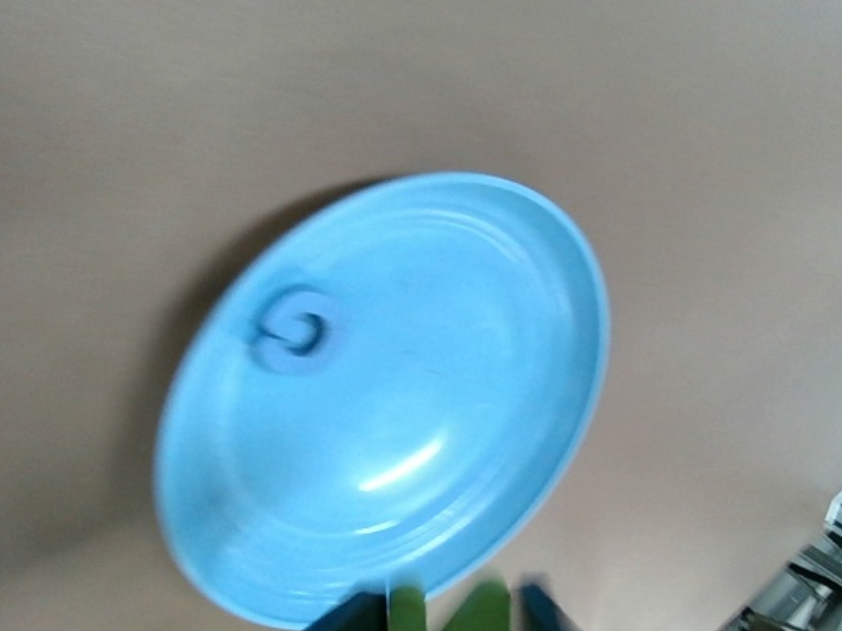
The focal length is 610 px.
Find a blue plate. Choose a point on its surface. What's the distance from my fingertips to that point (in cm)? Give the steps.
Where the fingertips would meet: pixel (449, 603), depth ≈ 16.4 cm
Blue plate: pixel (382, 401), depth ≈ 25.1 cm
Forward = object depth − fingertip depth = 25.1 − 16.4 = 8.7 cm
Right of the fingertips ≈ -3.3 cm
Down from the fingertips ≈ -5.1 cm
Total distance = √(forward² + right² + down²) = √(8.7² + (-3.3)² + (-5.1)²) = 10.6 cm
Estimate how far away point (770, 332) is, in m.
0.458
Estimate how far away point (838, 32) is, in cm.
33.9
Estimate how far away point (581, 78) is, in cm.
24.5
